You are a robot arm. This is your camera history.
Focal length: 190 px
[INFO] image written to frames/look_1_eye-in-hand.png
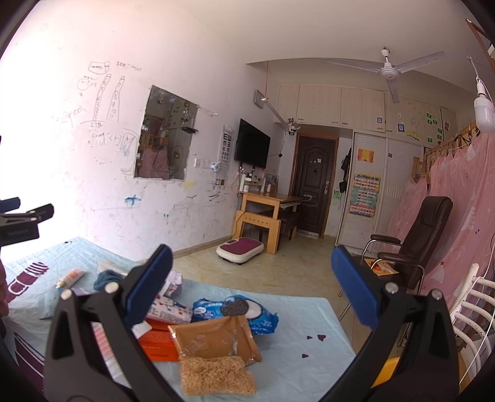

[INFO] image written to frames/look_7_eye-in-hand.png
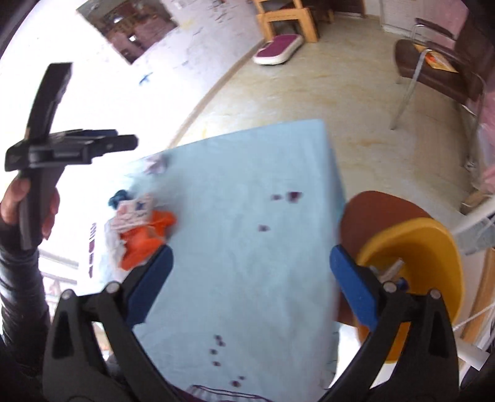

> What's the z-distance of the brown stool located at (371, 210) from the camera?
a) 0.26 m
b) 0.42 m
b
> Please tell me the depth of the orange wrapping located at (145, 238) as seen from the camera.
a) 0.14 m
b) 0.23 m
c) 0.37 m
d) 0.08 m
b
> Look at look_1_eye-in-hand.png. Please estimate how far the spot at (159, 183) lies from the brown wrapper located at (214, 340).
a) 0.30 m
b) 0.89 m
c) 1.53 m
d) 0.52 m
c
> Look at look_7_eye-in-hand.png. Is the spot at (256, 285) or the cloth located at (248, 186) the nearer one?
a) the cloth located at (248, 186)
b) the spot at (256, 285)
b
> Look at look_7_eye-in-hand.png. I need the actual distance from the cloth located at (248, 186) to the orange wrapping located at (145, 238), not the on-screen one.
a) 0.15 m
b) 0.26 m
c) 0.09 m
a
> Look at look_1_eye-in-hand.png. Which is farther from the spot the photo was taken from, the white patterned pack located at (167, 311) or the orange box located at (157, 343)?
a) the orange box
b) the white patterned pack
b
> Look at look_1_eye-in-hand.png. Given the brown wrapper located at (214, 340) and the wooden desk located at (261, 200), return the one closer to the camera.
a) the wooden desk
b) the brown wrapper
b
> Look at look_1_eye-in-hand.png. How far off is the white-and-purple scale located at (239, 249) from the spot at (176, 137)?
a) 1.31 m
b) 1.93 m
a
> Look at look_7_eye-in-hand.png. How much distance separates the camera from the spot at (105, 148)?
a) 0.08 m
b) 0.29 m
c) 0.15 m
c
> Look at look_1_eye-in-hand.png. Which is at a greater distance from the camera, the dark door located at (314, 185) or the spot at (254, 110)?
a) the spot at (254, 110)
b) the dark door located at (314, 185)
b
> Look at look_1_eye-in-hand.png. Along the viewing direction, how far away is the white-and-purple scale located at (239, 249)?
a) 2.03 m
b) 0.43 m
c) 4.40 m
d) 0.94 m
a
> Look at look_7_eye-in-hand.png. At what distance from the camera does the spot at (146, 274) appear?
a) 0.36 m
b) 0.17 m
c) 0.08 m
c
